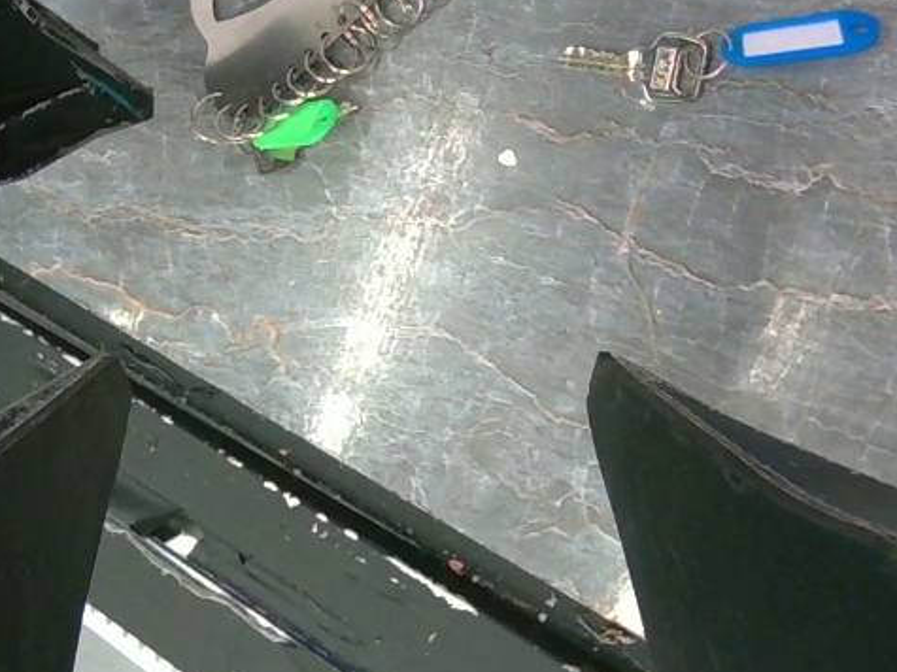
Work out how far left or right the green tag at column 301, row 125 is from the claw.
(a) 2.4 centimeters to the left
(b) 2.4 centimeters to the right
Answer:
(a) 2.4 centimeters to the left
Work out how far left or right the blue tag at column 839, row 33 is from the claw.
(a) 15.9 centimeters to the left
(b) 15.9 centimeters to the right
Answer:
(b) 15.9 centimeters to the right
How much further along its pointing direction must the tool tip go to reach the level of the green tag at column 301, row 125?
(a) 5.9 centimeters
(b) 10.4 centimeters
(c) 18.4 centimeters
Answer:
(c) 18.4 centimeters
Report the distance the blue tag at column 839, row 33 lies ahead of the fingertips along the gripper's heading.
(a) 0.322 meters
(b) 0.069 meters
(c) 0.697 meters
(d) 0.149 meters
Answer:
(d) 0.149 meters
